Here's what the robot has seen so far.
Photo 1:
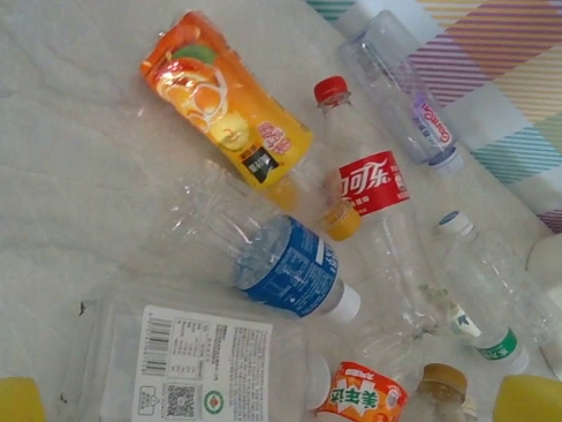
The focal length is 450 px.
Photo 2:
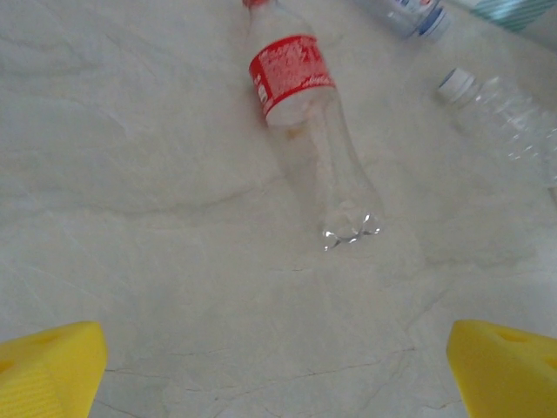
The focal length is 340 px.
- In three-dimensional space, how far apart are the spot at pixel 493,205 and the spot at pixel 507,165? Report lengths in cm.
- 6 cm
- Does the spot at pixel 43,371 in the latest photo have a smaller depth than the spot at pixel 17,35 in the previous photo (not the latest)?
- Yep
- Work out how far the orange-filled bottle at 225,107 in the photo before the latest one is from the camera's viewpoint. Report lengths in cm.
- 31 cm
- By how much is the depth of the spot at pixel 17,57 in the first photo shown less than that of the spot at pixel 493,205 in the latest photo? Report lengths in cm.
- 8 cm
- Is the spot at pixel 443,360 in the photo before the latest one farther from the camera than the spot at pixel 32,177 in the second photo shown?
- Yep
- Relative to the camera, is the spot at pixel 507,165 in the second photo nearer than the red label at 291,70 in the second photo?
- Nope
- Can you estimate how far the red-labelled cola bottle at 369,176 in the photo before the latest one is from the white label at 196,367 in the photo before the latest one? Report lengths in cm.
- 22 cm
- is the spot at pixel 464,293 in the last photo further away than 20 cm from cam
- Yep
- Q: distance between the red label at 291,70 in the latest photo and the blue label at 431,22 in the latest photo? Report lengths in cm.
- 20 cm
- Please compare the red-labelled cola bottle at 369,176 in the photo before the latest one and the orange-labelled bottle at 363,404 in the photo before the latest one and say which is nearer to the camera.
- The orange-labelled bottle
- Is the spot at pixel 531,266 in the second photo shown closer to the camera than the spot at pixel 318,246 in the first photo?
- Nope
